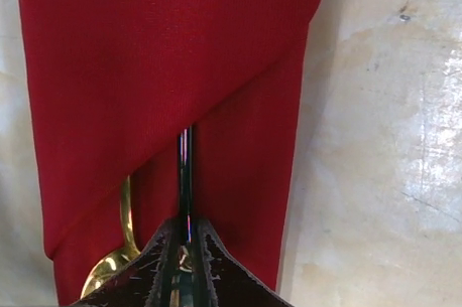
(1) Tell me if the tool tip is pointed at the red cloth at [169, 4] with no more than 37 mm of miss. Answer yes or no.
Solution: No.
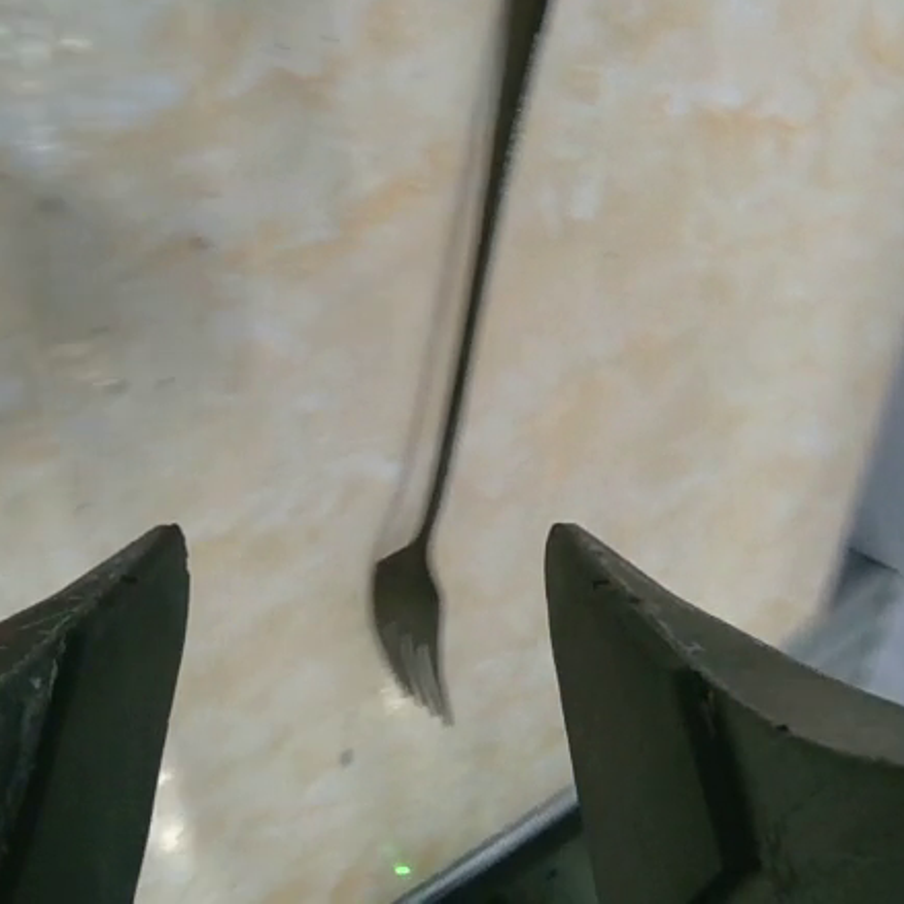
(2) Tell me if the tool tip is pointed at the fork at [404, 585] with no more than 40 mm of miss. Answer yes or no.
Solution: No.
